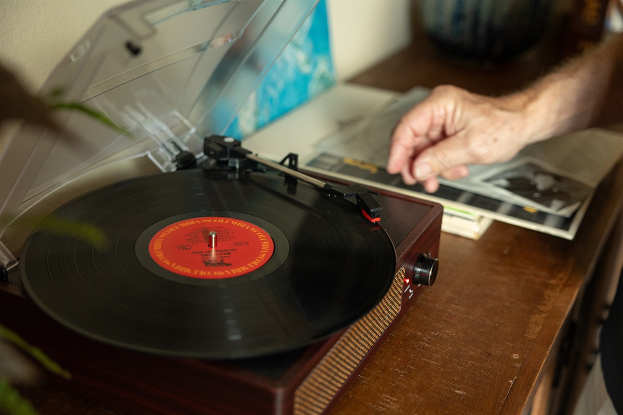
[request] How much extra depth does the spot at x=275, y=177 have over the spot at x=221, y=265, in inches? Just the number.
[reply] 6.3
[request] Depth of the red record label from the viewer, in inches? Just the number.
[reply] 29.9
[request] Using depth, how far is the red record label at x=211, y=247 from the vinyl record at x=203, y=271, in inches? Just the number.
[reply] 1.4
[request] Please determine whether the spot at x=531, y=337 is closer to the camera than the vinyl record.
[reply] No.
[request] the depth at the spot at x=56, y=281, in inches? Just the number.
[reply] 27.6
